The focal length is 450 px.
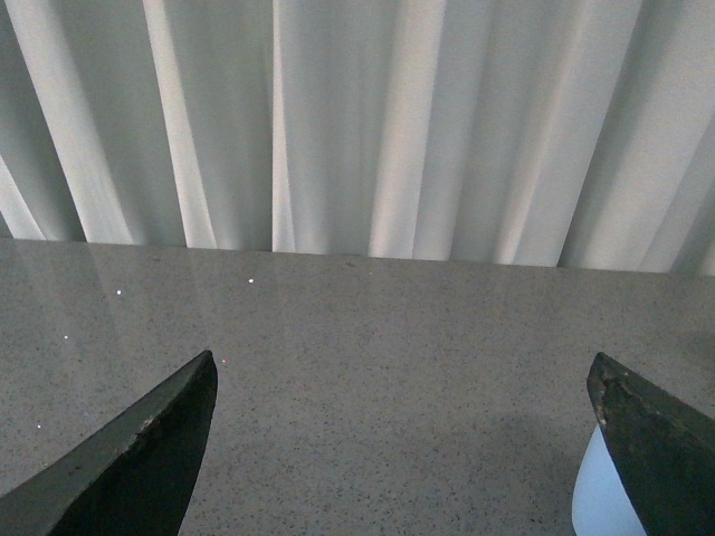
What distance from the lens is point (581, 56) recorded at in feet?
1.640

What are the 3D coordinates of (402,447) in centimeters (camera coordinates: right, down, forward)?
(4.1, 15.4, 39.5)

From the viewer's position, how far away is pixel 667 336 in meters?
0.542

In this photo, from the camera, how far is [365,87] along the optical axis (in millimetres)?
567

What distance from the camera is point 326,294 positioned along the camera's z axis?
1.947ft

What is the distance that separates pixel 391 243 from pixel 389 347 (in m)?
0.209

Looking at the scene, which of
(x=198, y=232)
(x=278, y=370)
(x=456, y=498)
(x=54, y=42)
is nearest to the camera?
(x=456, y=498)

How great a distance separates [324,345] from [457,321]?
16.9 centimetres

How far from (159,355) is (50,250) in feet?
1.096

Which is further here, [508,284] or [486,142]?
[508,284]

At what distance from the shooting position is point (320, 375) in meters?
0.466

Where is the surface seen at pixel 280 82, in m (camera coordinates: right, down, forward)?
(-0.089, -0.227, 0.522)

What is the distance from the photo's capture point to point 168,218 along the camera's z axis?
27.15 inches

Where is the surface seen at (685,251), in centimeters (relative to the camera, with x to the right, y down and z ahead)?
(49.1, -3.4, 65.9)

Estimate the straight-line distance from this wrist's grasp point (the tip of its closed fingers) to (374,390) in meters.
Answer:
0.363

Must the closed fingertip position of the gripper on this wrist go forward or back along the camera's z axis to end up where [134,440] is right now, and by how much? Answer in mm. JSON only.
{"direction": "back", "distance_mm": 32}

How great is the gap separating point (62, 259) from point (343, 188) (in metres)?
0.426

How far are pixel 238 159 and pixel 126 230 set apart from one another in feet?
0.688

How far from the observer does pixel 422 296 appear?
23.56 inches

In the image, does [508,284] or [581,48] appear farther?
[508,284]

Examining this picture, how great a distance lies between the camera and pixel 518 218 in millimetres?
632

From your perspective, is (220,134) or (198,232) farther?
(198,232)

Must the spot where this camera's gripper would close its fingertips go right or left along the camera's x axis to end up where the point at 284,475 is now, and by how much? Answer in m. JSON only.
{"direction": "left", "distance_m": 0.069}

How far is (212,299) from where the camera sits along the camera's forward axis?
0.575 metres

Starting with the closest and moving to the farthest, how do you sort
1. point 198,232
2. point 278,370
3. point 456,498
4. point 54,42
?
point 456,498
point 278,370
point 54,42
point 198,232

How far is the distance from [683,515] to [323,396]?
0.387 meters

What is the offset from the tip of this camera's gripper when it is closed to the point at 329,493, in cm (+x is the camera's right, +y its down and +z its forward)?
(-3.1, 15.4, 25.5)
